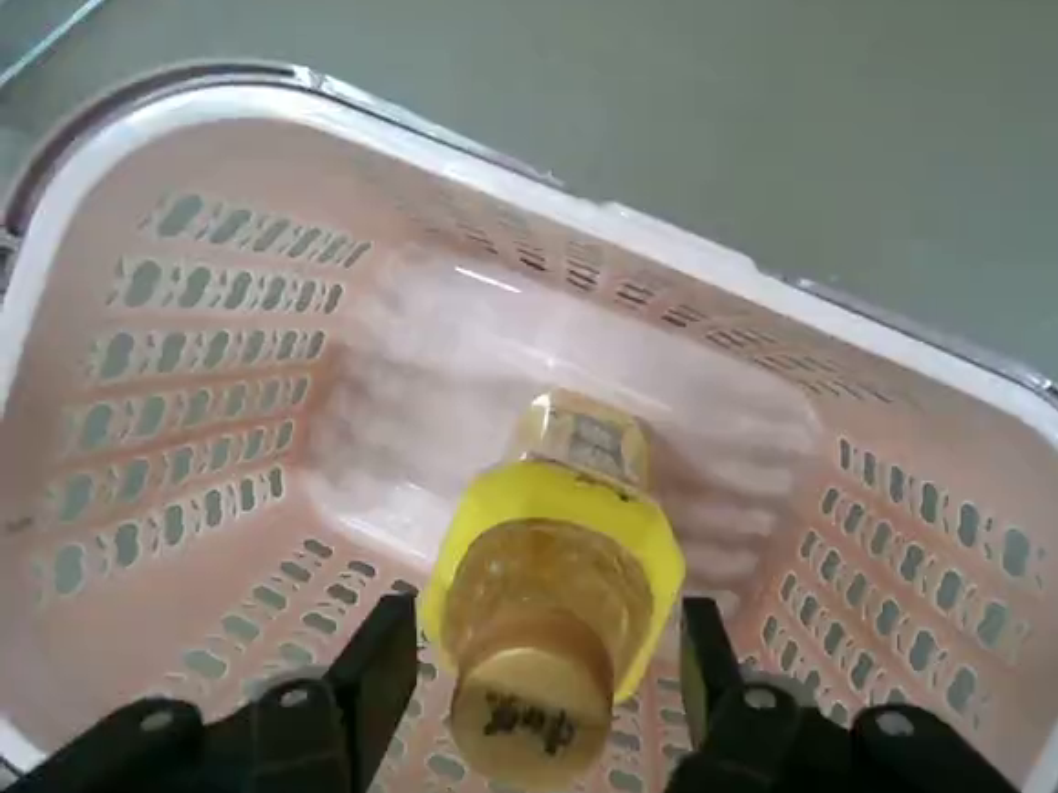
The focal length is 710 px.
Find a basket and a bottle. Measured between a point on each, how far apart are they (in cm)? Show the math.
Basket: pixel (295, 304), depth ≈ 28.0 cm
Bottle: pixel (550, 594), depth ≈ 14.8 cm
Gap across the image ≈ 13.3 cm
Depth gap = 28.0 − 14.8 = 13.2 cm
Straight-line distance = √(gap across the image² + depth gap²) = √(13.3² + 13.2²) = 18.7 cm
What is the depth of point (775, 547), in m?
0.345
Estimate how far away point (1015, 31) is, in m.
0.321
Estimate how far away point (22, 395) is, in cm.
17.0
